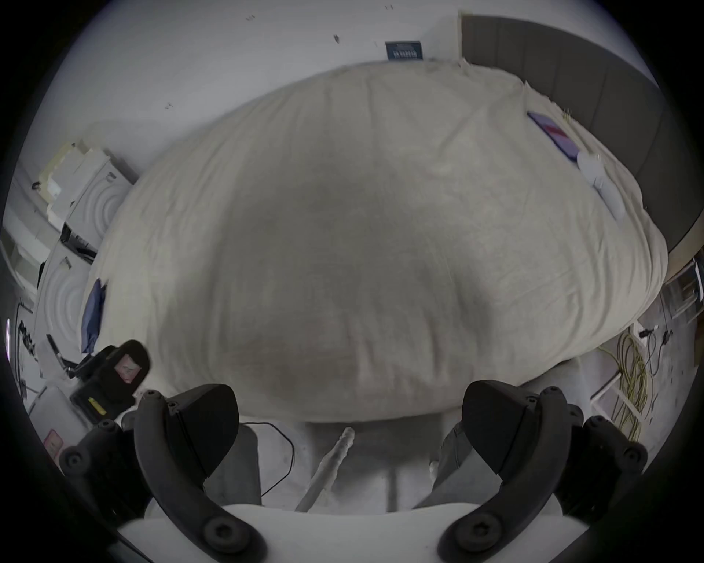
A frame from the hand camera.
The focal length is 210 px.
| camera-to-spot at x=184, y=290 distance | 209 mm |
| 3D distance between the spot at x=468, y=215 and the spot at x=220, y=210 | 310 mm |
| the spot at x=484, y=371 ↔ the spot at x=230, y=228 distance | 308 mm |
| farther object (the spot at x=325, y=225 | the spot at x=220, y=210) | the spot at x=220, y=210 |
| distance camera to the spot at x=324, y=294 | 168 mm |
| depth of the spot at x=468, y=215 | 169 mm |
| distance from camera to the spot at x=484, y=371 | 134 mm |
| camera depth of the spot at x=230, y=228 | 228 mm |
